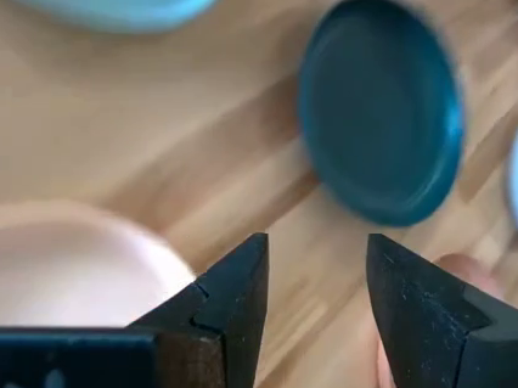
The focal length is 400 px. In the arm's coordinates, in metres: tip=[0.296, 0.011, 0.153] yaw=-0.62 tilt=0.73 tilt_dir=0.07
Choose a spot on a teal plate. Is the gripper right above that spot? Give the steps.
Teal plate: pixel (379, 101)
Where the gripper would land: (153, 233)
Error right in the image ≈ 0.193 m
Error up in the image ≈ 0.113 m
Image right, in the arm's axes = (cos(yaw), sin(yaw)) = (cos(-0.62), sin(-0.62)) = (0.814, -0.581)
Image up, in the arm's axes = (-sin(yaw), cos(yaw)) = (0.581, 0.814)
Move = error right × image right + error up × image up = 0.193 × (0.814, -0.581) + 0.113 × (0.581, 0.814) = (0.223, -0.020) m
New position = tip + move = (0.296, 0.011) + (0.223, -0.020) = (0.519, -0.009) m
Length of the move = √(0.223² + (-0.020)²) = 0.224 m
Lined up (within 0.02 m)? 0.224 ≥ 0.02, so no
